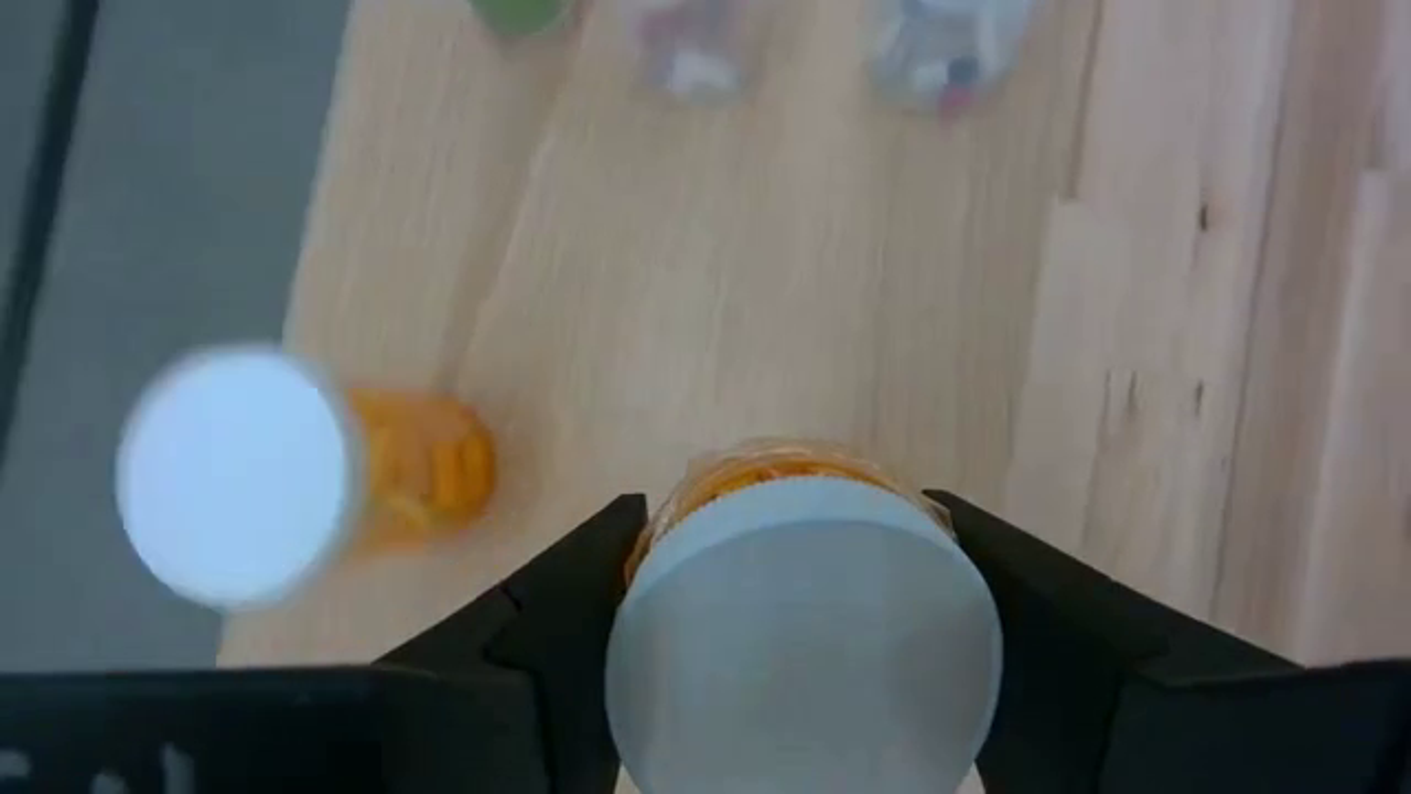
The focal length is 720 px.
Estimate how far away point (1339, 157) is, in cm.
30.1
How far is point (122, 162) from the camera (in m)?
1.14
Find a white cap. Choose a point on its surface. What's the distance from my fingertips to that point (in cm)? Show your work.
Where the fingertips would meet: pixel (778, 530), depth ≈ 11.0 cm
White cap: pixel (243, 442), depth ≈ 12.5 cm
Forward = object depth - fingertip depth = 12.5 - 11.0 = 1.5 cm
Right of the fingertips ≈ -9.3 cm
Down from the fingertips ≈ -1.3 cm
Distance = √(forward² + right² + down²) = √(1.5² + (-9.3)² + (-1.3)²) = 9.5 cm
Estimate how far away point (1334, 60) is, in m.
0.30
